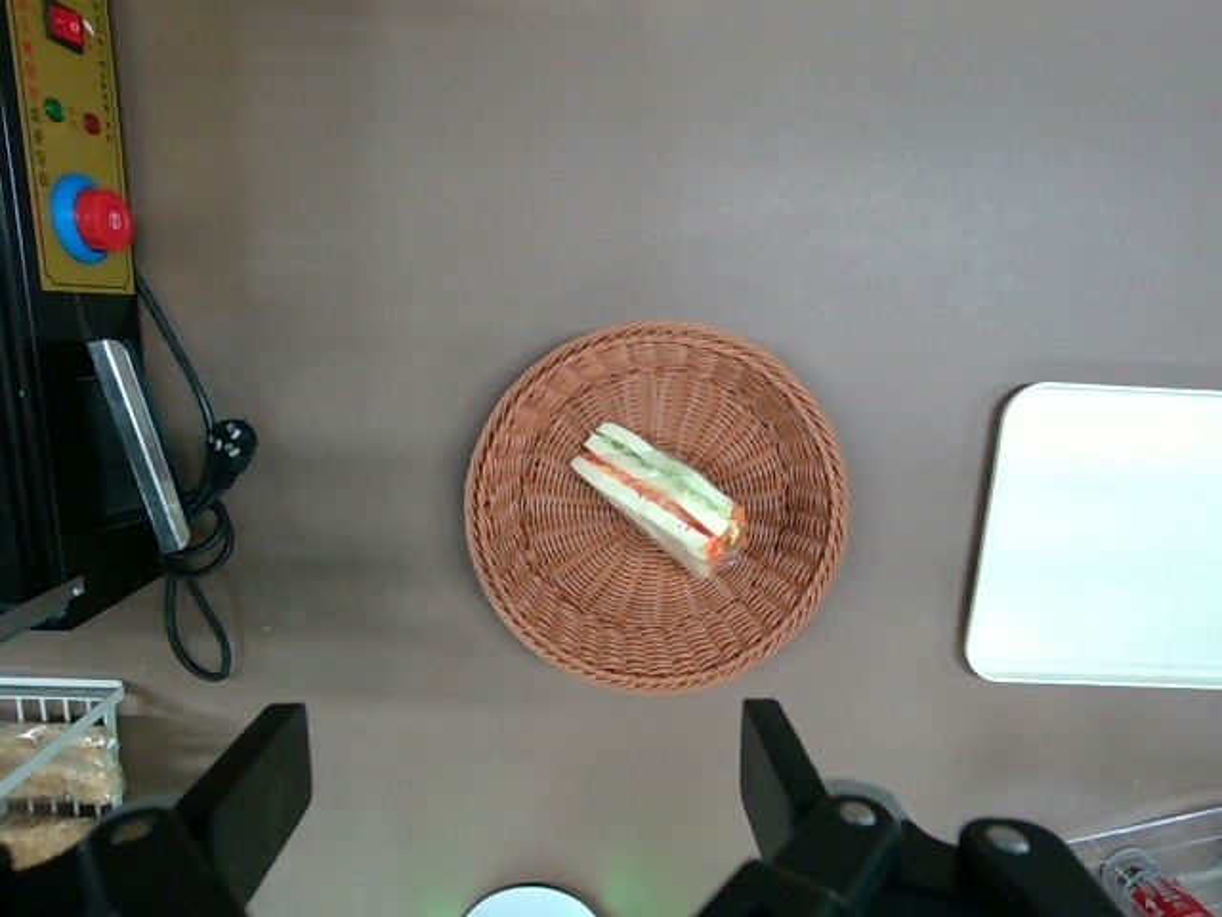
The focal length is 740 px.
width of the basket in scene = 295 millimetres
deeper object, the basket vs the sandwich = the basket
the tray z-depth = 633 millimetres
